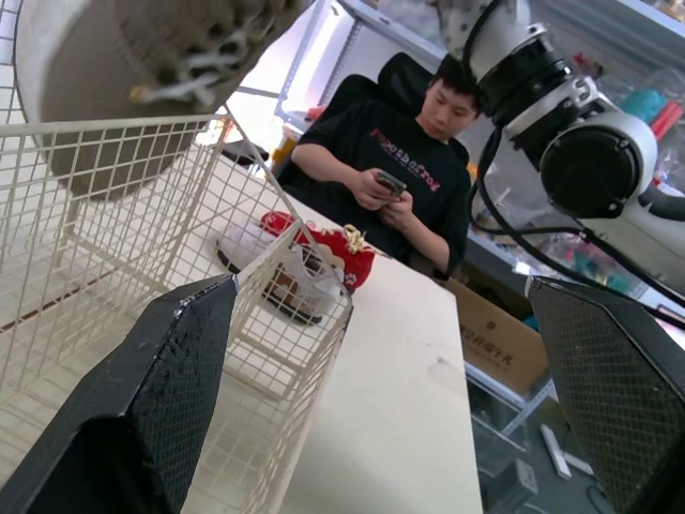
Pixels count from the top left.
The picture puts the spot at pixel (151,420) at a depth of 2.4 inches.
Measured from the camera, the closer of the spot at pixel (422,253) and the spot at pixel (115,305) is the spot at pixel (115,305).
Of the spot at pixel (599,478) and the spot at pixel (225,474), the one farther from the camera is the spot at pixel (225,474).
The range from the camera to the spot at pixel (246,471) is 11.2 inches.
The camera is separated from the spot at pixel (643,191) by 11.2 inches.
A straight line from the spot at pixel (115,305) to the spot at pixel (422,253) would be 35.2 inches long.
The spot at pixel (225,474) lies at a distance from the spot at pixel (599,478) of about 10.2 inches.
